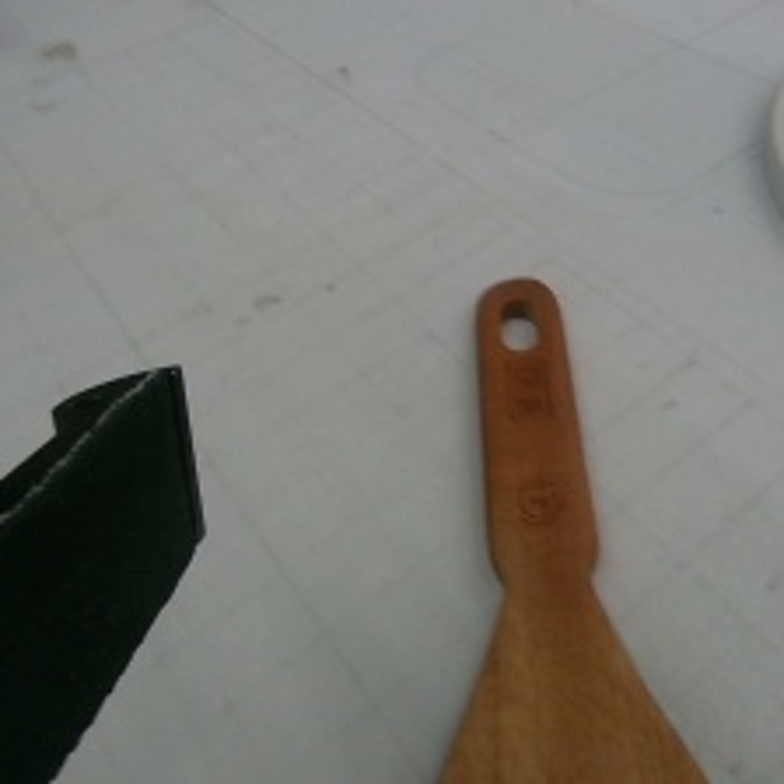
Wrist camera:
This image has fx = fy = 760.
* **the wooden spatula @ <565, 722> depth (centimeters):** 15
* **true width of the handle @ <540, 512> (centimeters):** 2
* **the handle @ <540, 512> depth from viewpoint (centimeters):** 17
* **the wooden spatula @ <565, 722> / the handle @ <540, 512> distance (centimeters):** 5
